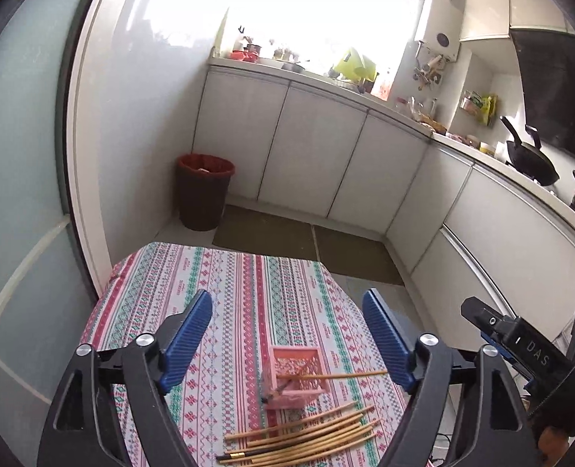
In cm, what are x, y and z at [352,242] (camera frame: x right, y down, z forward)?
(38.5, 5.2, 135.6)

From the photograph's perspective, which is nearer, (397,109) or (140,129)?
(140,129)

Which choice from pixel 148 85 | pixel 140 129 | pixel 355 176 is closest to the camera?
pixel 148 85

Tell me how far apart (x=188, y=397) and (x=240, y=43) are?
1774 millimetres

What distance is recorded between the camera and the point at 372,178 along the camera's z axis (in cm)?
119.8

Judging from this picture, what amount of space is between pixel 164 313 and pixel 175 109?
2.460 ft

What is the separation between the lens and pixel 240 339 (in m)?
0.399

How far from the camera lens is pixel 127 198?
604 mm

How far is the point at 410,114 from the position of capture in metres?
1.291

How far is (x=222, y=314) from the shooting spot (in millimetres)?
434

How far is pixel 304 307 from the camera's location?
51.0 centimetres

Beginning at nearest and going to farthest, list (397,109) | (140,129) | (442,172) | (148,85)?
(148,85), (140,129), (442,172), (397,109)

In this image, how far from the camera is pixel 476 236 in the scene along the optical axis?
69.2 centimetres

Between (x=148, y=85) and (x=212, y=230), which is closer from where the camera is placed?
(x=148, y=85)

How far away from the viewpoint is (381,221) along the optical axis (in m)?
1.353

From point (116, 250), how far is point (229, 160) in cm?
74.1

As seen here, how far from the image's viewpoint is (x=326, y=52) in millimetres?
1307

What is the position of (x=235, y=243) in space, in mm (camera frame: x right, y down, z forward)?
(-239, 47, 1055)

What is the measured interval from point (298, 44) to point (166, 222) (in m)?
1.466

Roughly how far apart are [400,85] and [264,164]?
48.07 inches

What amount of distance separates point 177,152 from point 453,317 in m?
1.351

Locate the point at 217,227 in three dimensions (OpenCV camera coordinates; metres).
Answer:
(-0.346, -0.032, 1.120)

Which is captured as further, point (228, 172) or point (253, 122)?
point (253, 122)
